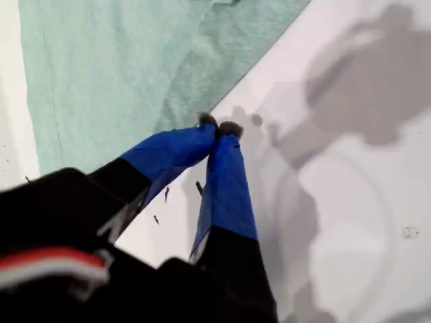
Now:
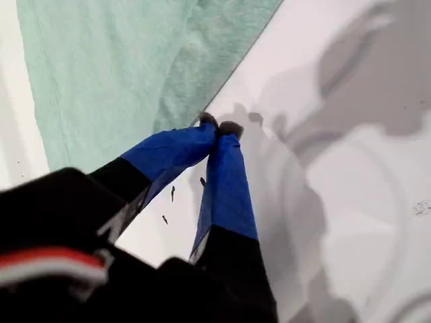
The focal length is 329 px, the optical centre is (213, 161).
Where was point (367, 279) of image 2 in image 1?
[352, 295]
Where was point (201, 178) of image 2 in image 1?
[197, 181]
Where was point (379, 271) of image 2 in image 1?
[364, 288]
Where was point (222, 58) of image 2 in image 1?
[231, 66]
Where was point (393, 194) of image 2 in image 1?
[385, 217]
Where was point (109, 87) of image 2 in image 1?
[110, 80]
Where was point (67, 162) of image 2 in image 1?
[58, 151]
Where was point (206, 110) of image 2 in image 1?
[208, 112]
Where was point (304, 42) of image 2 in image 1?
[314, 61]
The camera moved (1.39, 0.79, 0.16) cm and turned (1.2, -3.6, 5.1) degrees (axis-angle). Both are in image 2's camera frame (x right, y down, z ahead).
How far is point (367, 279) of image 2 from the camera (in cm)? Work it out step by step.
Match in image 1: (352, 295)
Lens distortion: small
Corrected for the turn = (352, 295) rotated by (-1.2, 3.6, -5.1) degrees = (391, 293)
Shift in x = 391 - 367 = 24 px
Pixels from centre = 391 - 213 = 178 px
Depth = (focal length · move right - pixels from centre · move ahead) / shift = (329 · 1.39 - 178 · 0.16) / 24 = (457.31 - 28.48) / 24 = 428.83 / 24 = 17.9 cm
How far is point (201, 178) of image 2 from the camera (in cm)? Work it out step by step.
Match in image 1: (197, 181)
Lens distortion: small
Corrected for the turn = (197, 181) rotated by (-1.2, 3.6, -5.1) degrees = (220, 188)
Shift in x = 220 - 201 = 19 px
Pixels from centre = 220 - 213 = 7 px
Depth = (focal length · move right - pixels from centre · move ahead) / shift = (329 · 1.39 - 7 · 0.16) / 19 = (457.31 - 1.12) / 19 = 456.19 / 19 = 24.0 cm
